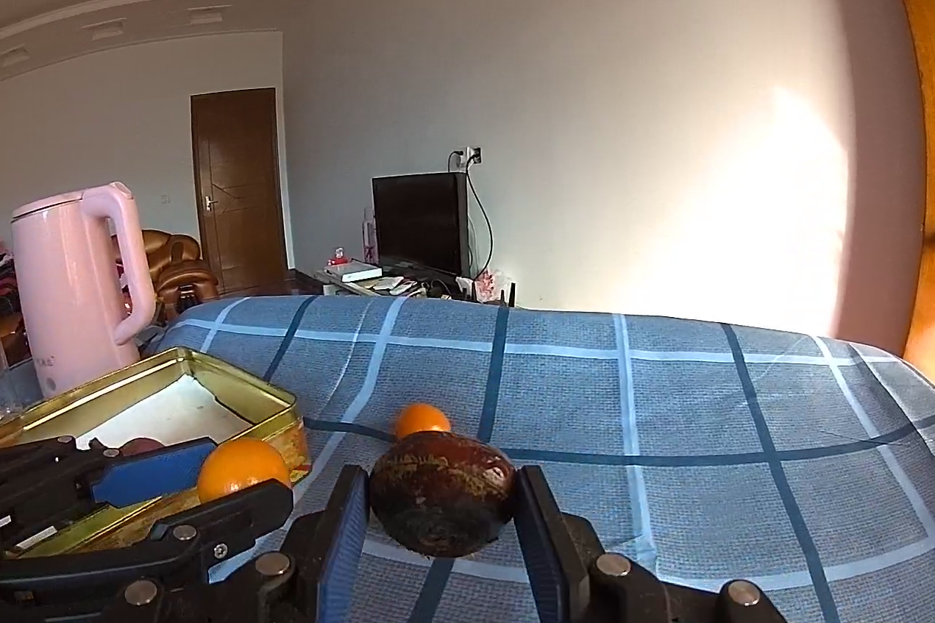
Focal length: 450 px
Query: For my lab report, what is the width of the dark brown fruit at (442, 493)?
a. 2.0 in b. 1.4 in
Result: b
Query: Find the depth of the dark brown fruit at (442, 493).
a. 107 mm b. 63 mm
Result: a
